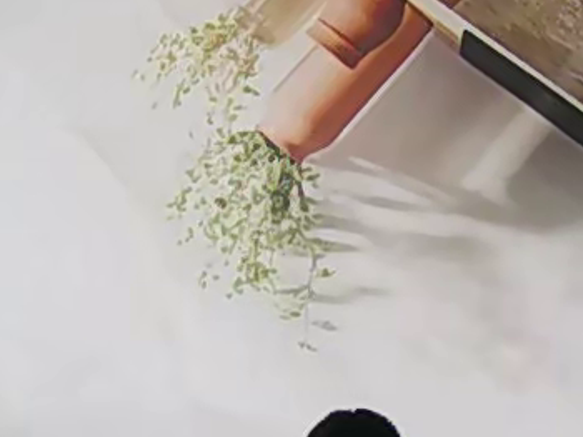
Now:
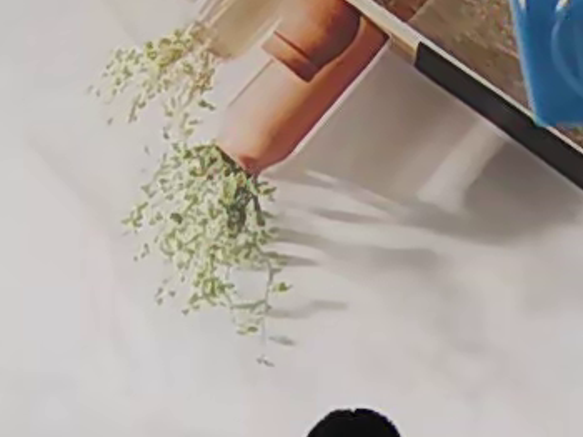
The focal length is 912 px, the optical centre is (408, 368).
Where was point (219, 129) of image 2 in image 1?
[263, 114]
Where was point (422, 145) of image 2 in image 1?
[466, 133]
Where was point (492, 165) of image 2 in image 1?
[536, 154]
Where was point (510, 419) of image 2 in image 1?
[550, 409]
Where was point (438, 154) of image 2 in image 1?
[483, 142]
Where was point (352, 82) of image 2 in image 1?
[396, 69]
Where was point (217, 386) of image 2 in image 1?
[258, 370]
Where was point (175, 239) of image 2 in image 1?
[219, 224]
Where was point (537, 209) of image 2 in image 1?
[581, 198]
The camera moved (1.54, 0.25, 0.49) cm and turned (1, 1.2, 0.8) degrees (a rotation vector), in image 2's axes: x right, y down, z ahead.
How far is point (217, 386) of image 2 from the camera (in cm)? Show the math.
Match in image 1: (258, 370)
Lens distortion: small
Corrected for the turn = (258, 370) rotated by (-1, -1.2, -0.8) degrees = (238, 388)
Disparity in x = 238 - 217 = 21 px
Pixels from centre = 238 - 408 = -170 px
Depth = (focal length * move right - pixels from centre * move ahead) / disparity = (912 * 1.54 - (-170) * 0.49) / 21 = (1404.48 - (-83.3)) / 21 = 1487.78 / 21 = 70.8 cm
